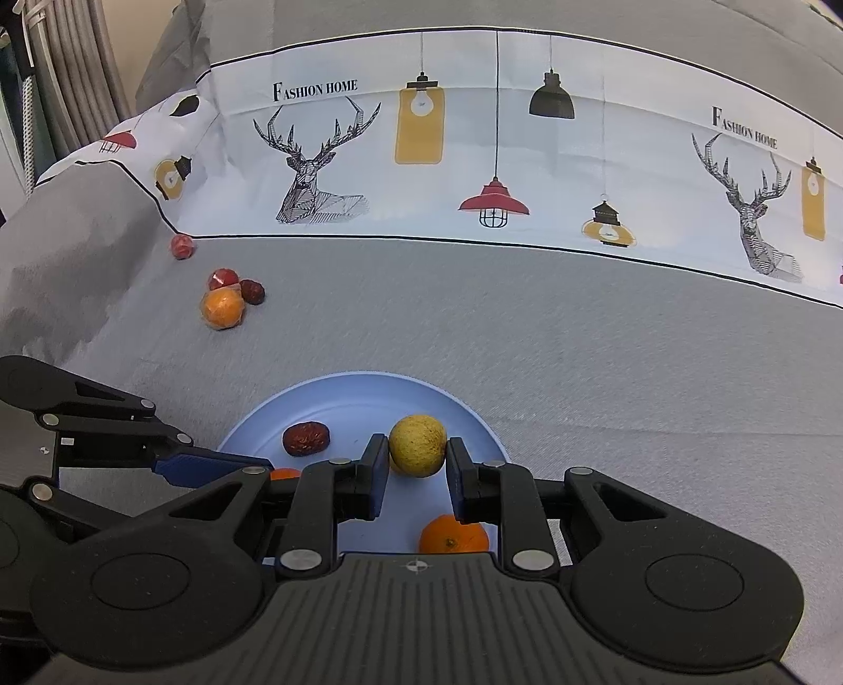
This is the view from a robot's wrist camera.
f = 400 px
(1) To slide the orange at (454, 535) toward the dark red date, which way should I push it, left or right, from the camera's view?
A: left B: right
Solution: A
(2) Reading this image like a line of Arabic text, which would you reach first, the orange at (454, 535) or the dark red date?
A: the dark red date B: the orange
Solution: B
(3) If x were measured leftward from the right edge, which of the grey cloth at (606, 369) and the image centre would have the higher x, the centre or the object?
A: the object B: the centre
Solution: B
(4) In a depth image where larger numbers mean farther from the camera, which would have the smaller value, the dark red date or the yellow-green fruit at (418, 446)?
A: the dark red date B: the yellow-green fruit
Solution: B
